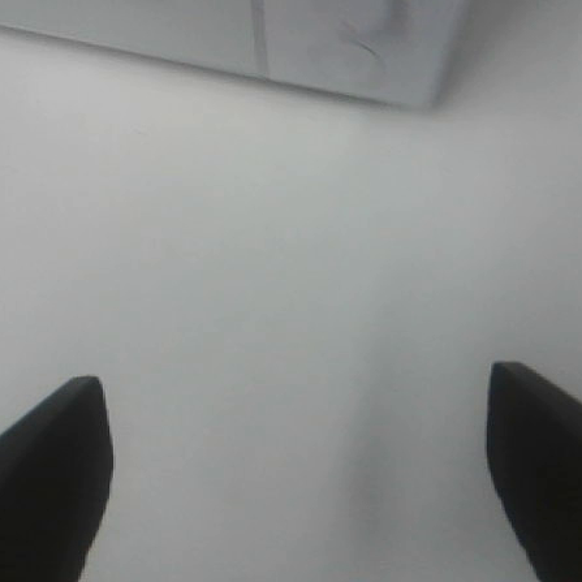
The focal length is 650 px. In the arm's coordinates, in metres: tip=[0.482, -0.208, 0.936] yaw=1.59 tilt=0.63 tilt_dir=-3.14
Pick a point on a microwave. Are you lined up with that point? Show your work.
Microwave: pixel (362, 27)
Going straight down, the gripper lands at: (271, 422)
Gap right in the image ≈ 0.038 m
Gap up in the image ≈ 0.168 m
Image right, in the arm's axes = (cos(yaw), sin(yaw)) = (cos(1.59), sin(1.59)) = (-0.019, 1.000)
Image up, in the arm's axes = (-sin(yaw), cos(yaw)) = (-1.000, -0.019)
Move = gap right · image right + gap up · image up = 0.038 · (-0.019, 1.000) + 0.168 · (-1.000, -0.019) = (-0.169, 0.035) m
Goal = tip + move = (0.482, -0.208) + (-0.169, 0.035) = (0.313, -0.173) m
Distance to move = √((-0.169)² + 0.035²) = 0.173 m
Lined up (within 0.02 m)? 0.173 ≥ 0.02, so no
